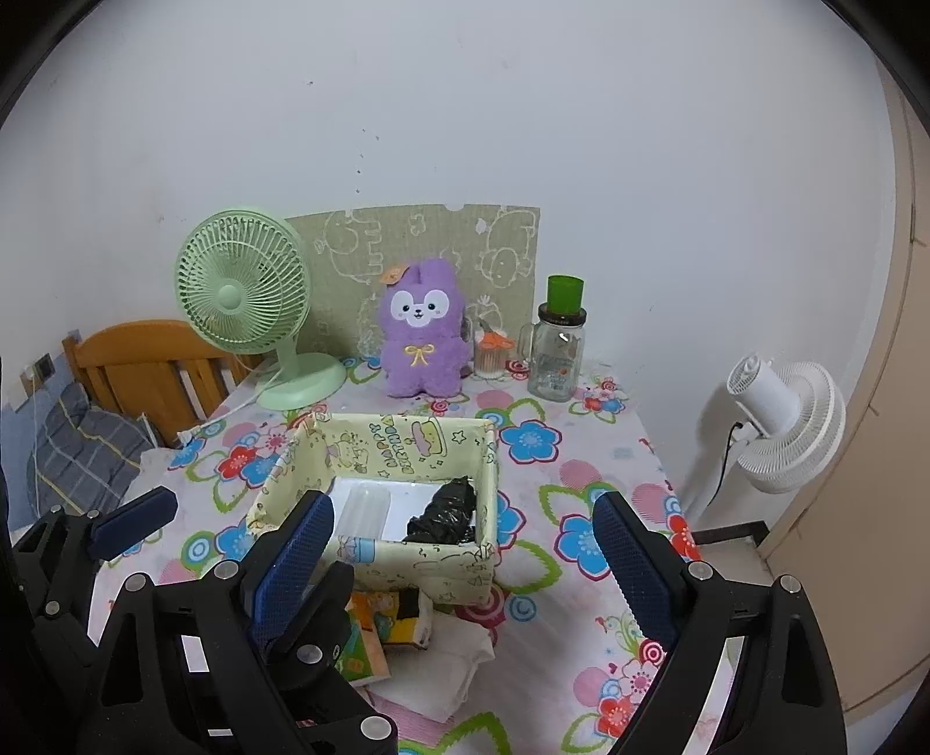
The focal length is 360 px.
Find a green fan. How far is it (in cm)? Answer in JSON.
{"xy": [240, 268], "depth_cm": 37.0}
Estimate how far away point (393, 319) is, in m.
0.542
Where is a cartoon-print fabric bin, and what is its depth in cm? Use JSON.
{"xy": [372, 446], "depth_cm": 36.9}
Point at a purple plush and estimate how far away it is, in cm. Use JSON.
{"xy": [424, 352], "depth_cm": 53.1}
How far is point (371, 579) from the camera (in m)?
0.254
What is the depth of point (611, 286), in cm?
58.2
